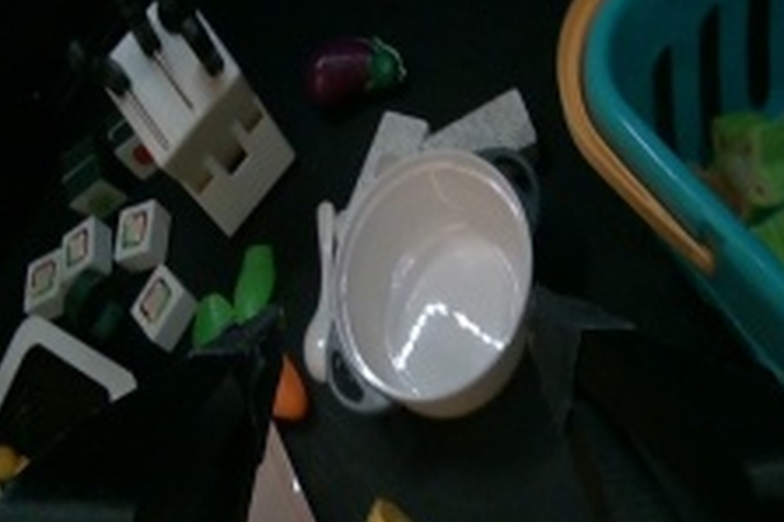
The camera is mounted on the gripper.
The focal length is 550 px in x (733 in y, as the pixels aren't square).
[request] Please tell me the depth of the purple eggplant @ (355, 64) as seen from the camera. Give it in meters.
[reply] That's 0.43 m.
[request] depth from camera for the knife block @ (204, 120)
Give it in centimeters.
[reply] About 36 cm from the camera.
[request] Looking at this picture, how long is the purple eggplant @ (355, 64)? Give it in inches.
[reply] About 3 in.
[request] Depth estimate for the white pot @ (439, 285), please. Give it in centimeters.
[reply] 36 cm from the camera.
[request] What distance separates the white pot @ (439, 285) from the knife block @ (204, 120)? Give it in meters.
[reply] Roughly 0.17 m in a straight line.
